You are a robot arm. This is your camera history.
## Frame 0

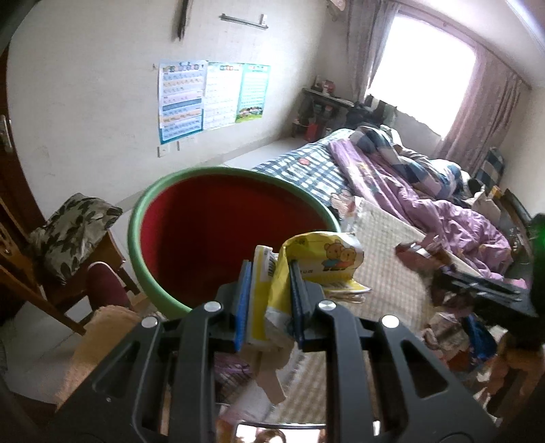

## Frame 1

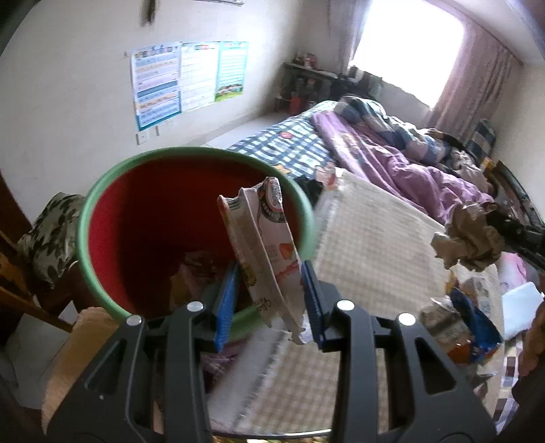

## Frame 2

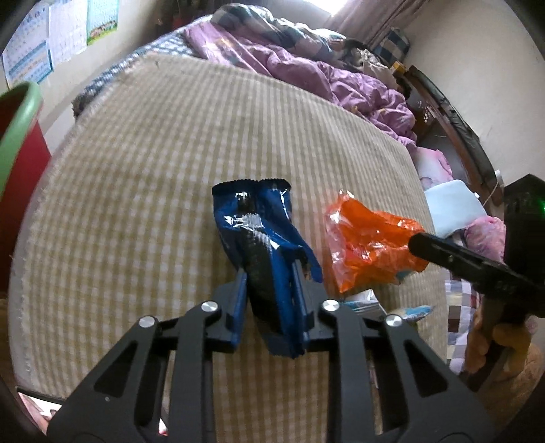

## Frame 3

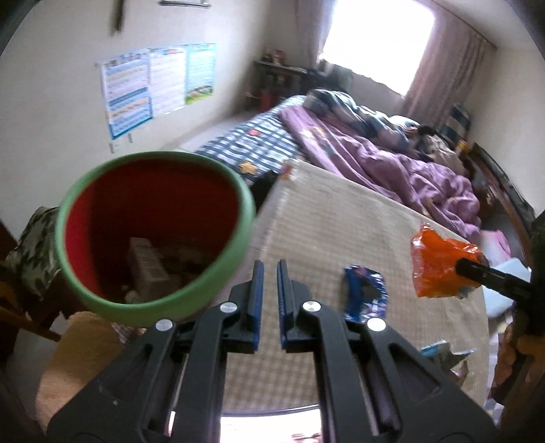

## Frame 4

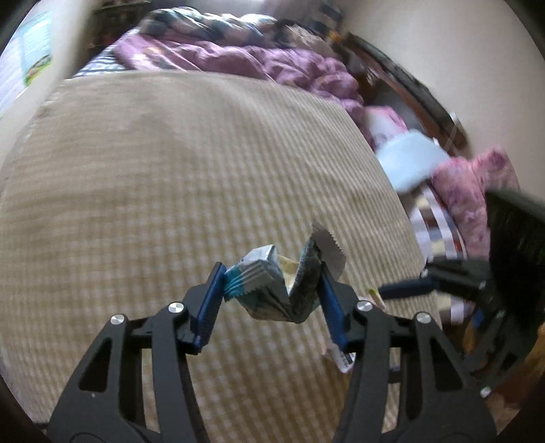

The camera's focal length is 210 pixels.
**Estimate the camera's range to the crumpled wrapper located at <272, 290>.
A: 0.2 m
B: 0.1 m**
B

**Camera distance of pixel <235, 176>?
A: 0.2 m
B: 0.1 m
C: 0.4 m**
A

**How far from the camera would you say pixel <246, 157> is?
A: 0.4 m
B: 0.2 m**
B

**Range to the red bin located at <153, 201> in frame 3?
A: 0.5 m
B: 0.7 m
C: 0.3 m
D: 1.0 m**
C

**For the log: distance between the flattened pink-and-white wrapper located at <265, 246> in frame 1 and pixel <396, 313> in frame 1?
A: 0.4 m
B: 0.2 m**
B

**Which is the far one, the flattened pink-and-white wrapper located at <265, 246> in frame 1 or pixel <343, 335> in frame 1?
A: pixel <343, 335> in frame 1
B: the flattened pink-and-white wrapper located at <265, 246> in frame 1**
B

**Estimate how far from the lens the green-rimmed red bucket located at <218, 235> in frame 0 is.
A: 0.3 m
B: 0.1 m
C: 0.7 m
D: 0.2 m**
A

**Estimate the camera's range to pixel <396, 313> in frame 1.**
0.2 m.

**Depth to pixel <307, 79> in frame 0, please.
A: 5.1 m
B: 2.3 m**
B

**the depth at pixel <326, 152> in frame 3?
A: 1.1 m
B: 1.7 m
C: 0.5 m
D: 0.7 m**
A

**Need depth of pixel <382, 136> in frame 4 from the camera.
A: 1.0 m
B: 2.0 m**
A

